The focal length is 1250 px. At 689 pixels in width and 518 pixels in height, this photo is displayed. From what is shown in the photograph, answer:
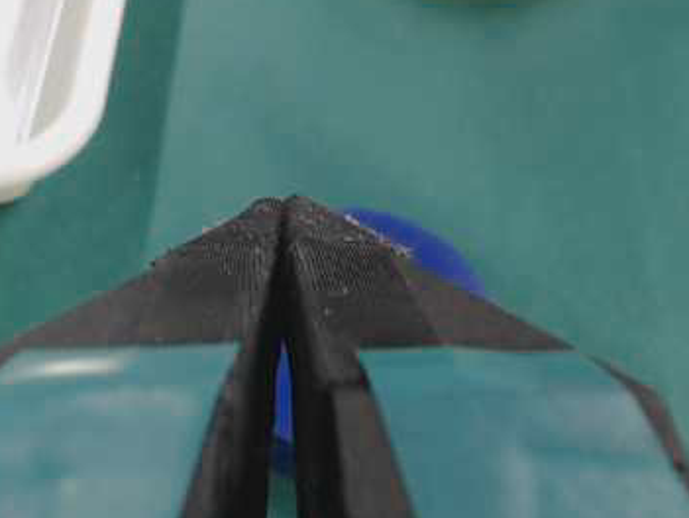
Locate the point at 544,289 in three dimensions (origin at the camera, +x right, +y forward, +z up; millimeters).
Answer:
(57, 362, -9)

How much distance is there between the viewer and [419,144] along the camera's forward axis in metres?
0.390

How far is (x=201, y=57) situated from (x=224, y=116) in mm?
27

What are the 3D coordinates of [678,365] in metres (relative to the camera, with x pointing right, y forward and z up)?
(0.091, 0.352, -0.029)

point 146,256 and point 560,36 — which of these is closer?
point 146,256

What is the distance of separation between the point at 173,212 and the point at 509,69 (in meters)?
0.126

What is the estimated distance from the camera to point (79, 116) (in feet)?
1.071

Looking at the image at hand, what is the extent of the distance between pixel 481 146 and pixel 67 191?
128mm

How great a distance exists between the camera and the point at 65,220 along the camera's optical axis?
359 mm

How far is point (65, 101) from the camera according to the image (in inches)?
13.56

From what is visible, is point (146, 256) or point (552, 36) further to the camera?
point (552, 36)

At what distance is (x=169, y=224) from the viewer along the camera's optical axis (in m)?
0.362

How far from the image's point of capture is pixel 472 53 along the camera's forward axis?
1.370ft

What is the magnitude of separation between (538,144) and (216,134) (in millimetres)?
101

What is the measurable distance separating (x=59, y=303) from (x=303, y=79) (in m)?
0.114

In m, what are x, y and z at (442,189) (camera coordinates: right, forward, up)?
(0.030, 0.381, 0.021)

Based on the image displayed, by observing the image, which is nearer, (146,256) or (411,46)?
(146,256)

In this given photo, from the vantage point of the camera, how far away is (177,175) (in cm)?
37.3

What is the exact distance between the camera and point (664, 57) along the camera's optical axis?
425 millimetres

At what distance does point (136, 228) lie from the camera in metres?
0.359
